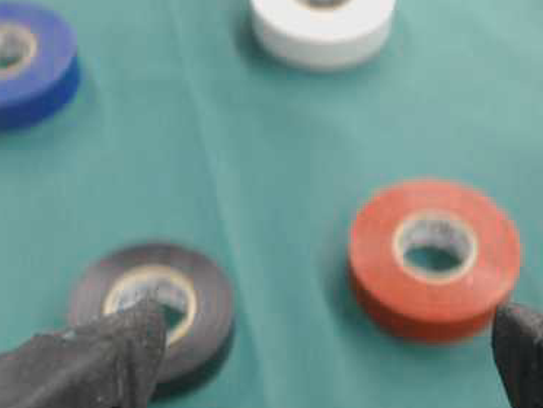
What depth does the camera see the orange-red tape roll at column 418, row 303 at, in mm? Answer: About 380 millimetres
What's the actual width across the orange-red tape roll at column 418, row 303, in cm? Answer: About 7.3 centimetres
